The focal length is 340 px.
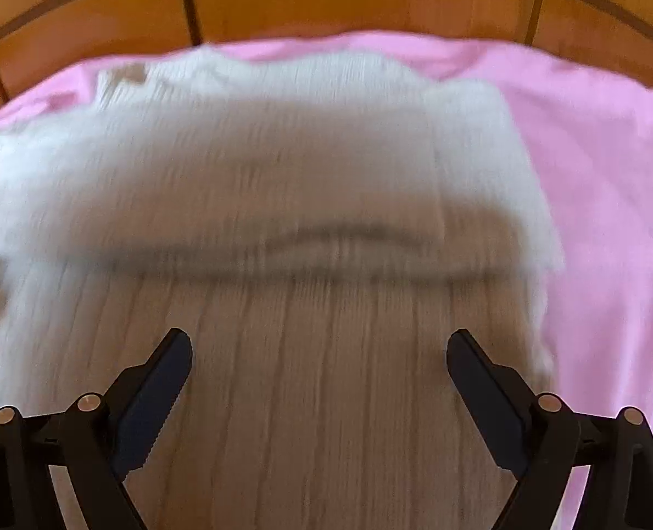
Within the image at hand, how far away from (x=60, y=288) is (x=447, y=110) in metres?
0.224

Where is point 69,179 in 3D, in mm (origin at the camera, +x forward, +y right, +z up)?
(149, -147, 47)

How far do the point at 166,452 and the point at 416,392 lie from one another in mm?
92

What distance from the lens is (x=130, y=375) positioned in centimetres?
8.0

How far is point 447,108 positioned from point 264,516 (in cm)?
20.8

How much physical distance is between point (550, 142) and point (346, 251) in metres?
0.200

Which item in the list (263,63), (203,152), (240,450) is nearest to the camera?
(240,450)

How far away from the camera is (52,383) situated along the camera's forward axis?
0.105m

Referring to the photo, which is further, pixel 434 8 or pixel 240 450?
pixel 434 8

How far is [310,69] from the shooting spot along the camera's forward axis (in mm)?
215

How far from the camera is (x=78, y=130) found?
0.173 meters

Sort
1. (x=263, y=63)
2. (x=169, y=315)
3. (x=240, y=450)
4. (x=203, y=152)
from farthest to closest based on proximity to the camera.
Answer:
1. (x=263, y=63)
2. (x=203, y=152)
3. (x=169, y=315)
4. (x=240, y=450)

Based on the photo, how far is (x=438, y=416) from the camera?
0.107 m

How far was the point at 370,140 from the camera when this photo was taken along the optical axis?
154 mm

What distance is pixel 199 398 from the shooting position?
11.0 centimetres

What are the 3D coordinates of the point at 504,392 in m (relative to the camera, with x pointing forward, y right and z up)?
(0.075, 0.046, -0.033)

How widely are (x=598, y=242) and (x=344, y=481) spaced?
194 mm

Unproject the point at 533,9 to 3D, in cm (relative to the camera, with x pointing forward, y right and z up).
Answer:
(24.1, 23.1, 27.6)

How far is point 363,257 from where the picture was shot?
13.3cm

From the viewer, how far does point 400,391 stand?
11.3cm

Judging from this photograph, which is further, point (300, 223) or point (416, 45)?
point (416, 45)

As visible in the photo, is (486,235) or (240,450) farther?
(486,235)

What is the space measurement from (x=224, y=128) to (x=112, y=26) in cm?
31.4
